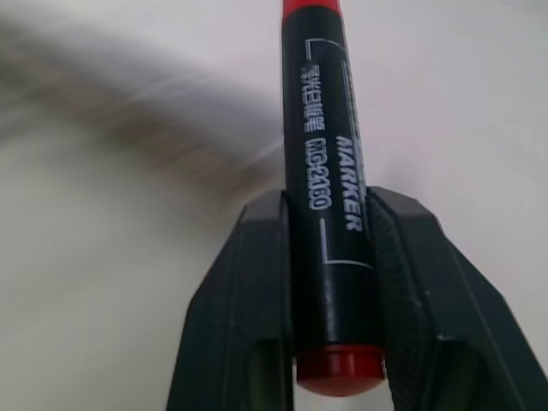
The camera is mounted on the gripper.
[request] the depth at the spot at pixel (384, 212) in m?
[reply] around 0.081 m
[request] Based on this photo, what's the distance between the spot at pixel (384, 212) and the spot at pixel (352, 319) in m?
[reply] around 0.020 m
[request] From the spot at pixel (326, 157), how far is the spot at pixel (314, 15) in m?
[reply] around 0.046 m
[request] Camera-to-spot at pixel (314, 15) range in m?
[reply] around 0.113 m
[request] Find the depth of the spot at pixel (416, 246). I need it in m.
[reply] around 0.070 m
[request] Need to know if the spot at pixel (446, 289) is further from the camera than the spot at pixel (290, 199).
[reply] no
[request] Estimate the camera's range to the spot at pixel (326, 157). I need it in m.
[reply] around 0.090 m
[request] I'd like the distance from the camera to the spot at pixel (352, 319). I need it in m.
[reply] around 0.074 m
